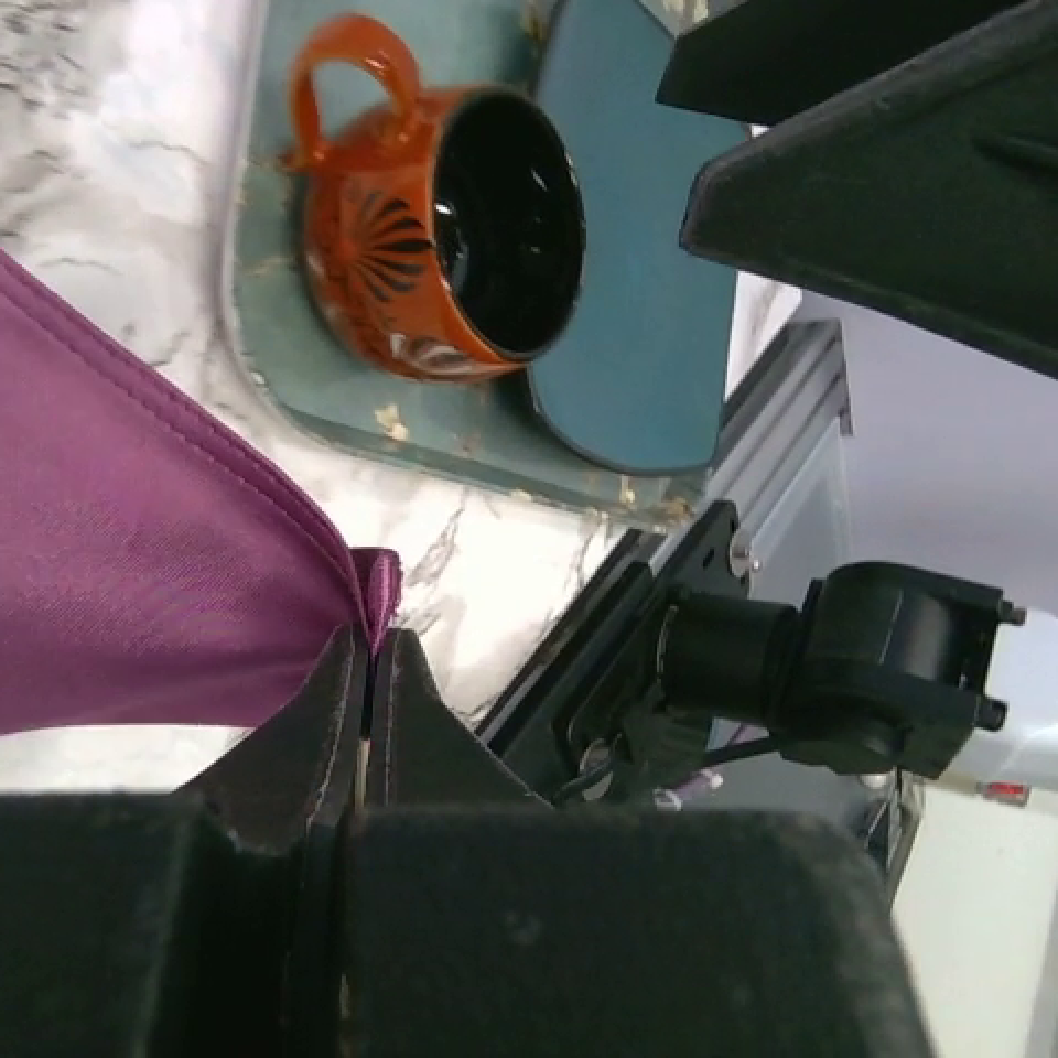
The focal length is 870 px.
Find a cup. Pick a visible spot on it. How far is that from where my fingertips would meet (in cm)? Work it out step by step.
Where the fingertips would meet: pixel (378, 648), depth ≈ 14.9 cm
Cup: pixel (422, 265), depth ≈ 21.6 cm
Ahead = object depth − fingertip depth = 21.6 − 14.9 = 6.7 cm
Right of the fingertips ≈ 0.8 cm
Down from the fingertips ≈ -8.7 cm
Total distance = √(ahead² + right² + down²) = √(6.7² + 0.8² + (-8.7)²) = 11.0 cm
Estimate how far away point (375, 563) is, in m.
0.15
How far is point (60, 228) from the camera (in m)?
0.21
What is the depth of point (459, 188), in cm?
26.1
